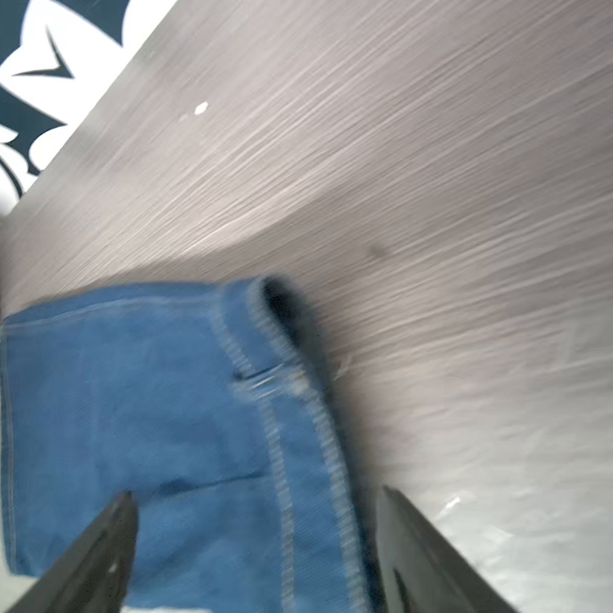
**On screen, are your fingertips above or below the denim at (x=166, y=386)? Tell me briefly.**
In the picture, the fingertips are below the denim at (x=166, y=386).

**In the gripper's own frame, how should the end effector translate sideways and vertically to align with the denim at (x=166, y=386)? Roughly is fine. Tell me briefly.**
Move 3in to the left and 3in down.

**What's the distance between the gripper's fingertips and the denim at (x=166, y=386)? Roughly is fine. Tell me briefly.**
Measured from the fingertips, the denim at (x=166, y=386) is 7in away.

